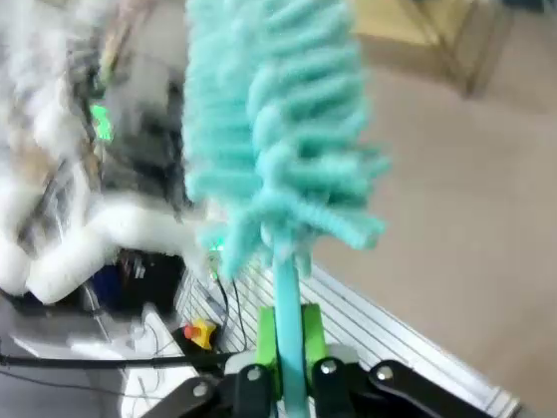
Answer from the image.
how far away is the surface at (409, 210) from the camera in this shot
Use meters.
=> Estimated at 0.578 meters.
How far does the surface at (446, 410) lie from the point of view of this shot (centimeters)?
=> Roughly 7.6 centimeters.
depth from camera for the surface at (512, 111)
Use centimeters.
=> The camera is 47.2 centimeters from the surface at (512, 111).
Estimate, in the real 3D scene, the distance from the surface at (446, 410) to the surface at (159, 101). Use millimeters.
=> Close to 3500 millimeters.
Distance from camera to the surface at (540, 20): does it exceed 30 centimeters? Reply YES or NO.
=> YES
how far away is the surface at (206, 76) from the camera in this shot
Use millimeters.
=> 123 millimeters from the camera.
